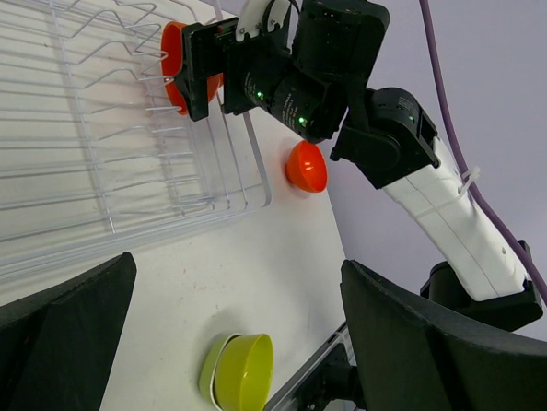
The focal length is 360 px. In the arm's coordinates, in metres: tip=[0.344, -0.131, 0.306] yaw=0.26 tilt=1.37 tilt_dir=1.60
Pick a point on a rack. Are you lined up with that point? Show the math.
Rack: pixel (81, 165)
Going straight down, the gripper lands at: (5, 317)
Gap right in the image ~ 0.034 m
Gap up in the image ~ 0.175 m
Image right, in the arm's axes = (cos(yaw), sin(yaw)) = (cos(0.26), sin(0.26)) = (0.966, 0.257)
Image up, in the arm's axes = (-sin(yaw), cos(yaw)) = (-0.257, 0.966)
Move = gap right * image right + gap up * image up = 0.034 * (0.966, 0.257) + 0.175 * (-0.257, 0.966) = (-0.012, 0.178) m
Goal = tip + move = (0.344, -0.131) + (-0.012, 0.178) = (0.332, 0.047) m
Distance to move = sqrt((-0.012)**2 + 0.178**2) = 0.178 m
Lined up (within 0.02 m)? 0.178 >= 0.02, so no
